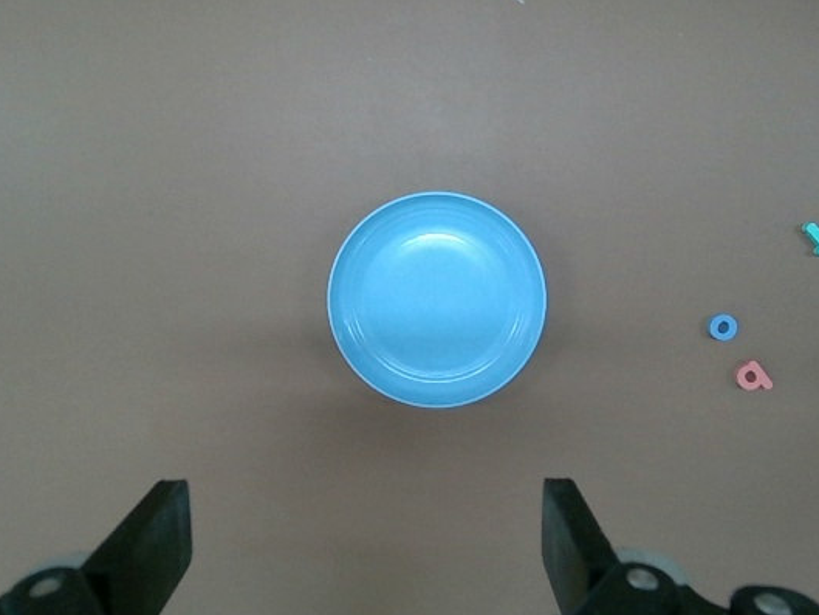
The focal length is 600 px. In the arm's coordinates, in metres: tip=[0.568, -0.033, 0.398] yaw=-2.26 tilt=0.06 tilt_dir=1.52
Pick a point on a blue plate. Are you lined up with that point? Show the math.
Blue plate: pixel (437, 282)
Where the gripper would land: (416, 279)
Offset right in the image ≈ 0.020 m
Offset up in the image ≈ -0.003 m
Image right, in the arm's axes = (cos(yaw), sin(yaw)) = (cos(-2.26), sin(-2.26)) = (-0.636, -0.772)
Image up, in the arm's axes = (-sin(yaw), cos(yaw)) = (0.772, -0.636)
Move = offset right × image right + offset up × image up = 0.020 × (-0.636, -0.772) + (-0.003) × (0.772, -0.636) = (-0.015, -0.014) m
New position = tip + move = (0.568, -0.033) + (-0.015, -0.014) = (0.553, -0.047) m
Distance to move = √((-0.015)² + (-0.014)²) = 0.021 m
Lined up (within 0.02 m)? 0.021 ≥ 0.02, so no
